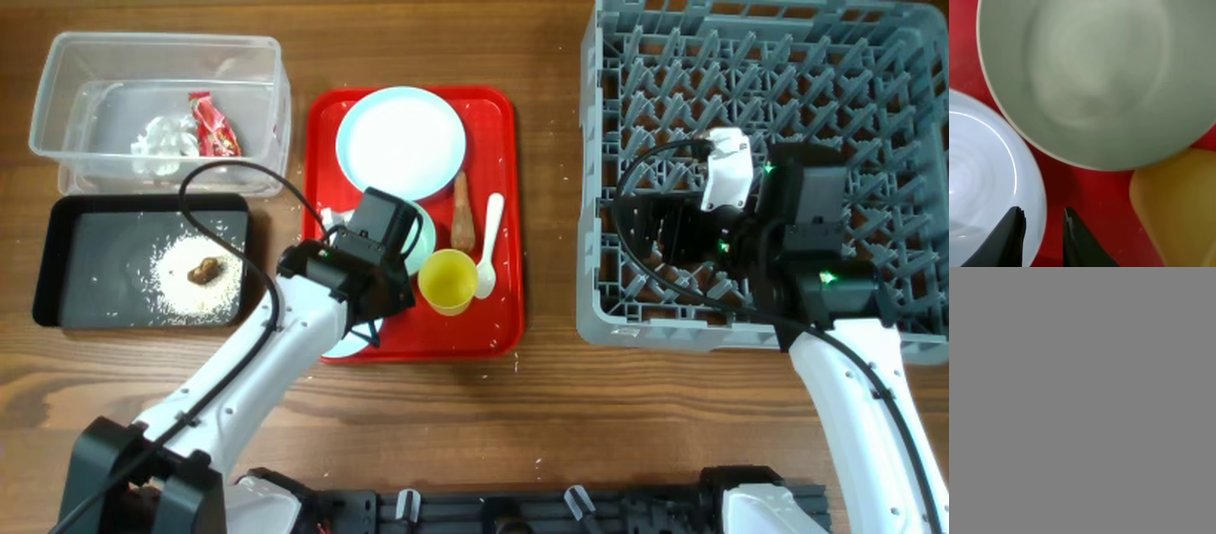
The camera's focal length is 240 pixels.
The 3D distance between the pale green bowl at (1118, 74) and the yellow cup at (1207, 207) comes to 9.2 centimetres.
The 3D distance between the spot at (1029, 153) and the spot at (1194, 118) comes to 8.3 centimetres.
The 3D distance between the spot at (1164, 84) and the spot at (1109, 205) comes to 8.8 centimetres.
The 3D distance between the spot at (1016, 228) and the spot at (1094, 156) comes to 6.0 centimetres.
